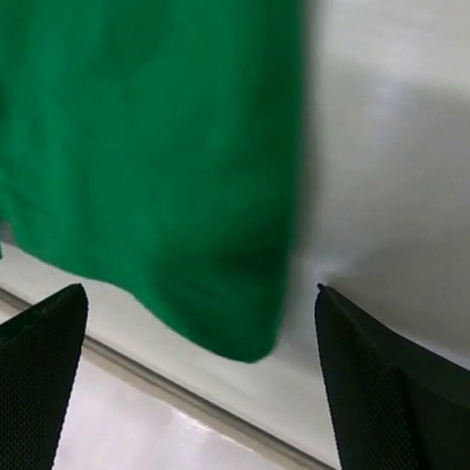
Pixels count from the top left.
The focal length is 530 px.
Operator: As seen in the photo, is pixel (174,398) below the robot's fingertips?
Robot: yes
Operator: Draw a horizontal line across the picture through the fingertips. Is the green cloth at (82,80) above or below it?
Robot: above
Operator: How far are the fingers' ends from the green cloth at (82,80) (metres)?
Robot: 0.066 metres
